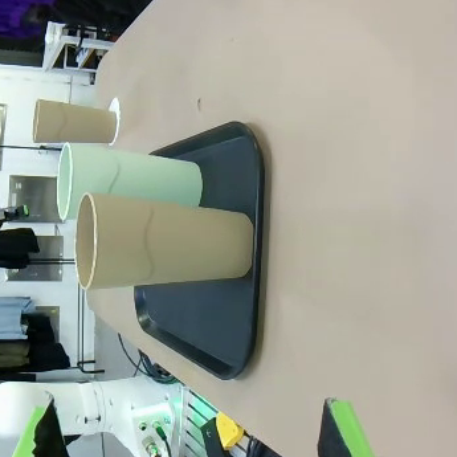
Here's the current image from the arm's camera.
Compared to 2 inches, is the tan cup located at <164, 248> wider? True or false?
True.
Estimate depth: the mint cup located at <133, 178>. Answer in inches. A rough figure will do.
20 inches.
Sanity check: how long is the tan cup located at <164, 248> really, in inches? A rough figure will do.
7 inches.
